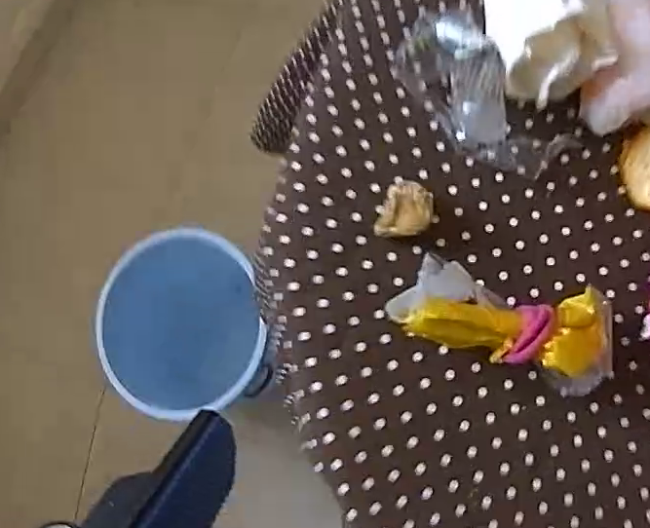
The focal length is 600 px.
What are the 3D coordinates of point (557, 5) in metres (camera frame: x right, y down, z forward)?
(0.092, -0.107, 0.216)

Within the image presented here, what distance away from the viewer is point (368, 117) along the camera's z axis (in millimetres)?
292

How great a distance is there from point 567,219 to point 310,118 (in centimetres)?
13.7

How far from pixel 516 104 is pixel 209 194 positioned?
0.860m

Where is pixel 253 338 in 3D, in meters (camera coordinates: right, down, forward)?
(-0.115, 0.117, 0.944)

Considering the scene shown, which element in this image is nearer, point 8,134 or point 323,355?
point 323,355

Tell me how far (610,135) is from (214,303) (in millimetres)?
783

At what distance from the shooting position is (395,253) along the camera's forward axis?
10.69 inches

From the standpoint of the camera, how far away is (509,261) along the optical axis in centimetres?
26.1

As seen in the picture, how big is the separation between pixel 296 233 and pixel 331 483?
0.116m

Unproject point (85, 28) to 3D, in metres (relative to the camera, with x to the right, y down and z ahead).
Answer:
(-0.582, -0.529, 1.246)

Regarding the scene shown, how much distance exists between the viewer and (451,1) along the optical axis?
305 mm

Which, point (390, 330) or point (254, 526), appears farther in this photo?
point (254, 526)

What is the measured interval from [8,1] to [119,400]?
83.7cm

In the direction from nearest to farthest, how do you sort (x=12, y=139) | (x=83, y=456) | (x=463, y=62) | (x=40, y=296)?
(x=463, y=62) → (x=83, y=456) → (x=40, y=296) → (x=12, y=139)

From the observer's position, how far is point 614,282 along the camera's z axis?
0.251m

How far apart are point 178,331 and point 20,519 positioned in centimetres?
52.8

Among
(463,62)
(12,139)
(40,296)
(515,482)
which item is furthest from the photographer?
(12,139)

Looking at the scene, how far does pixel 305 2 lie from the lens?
1.167 meters

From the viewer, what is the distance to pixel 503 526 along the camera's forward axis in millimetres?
233

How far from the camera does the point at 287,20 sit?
116.0 centimetres

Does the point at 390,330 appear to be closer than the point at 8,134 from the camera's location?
Yes

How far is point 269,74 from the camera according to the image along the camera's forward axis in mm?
1130
